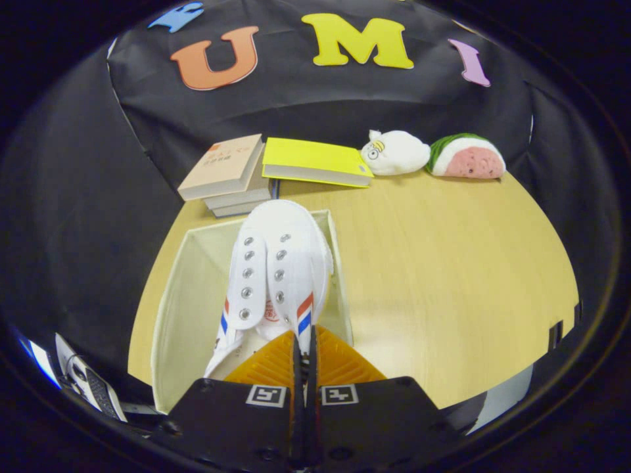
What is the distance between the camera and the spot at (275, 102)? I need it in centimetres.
around 42.1 cm
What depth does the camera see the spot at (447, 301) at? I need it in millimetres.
around 207 mm
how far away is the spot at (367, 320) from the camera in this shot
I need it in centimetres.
around 21.3 cm
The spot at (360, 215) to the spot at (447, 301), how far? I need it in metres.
around 0.198 m
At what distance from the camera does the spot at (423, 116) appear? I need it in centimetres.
around 40.6 cm
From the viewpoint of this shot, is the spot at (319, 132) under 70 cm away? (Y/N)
Y
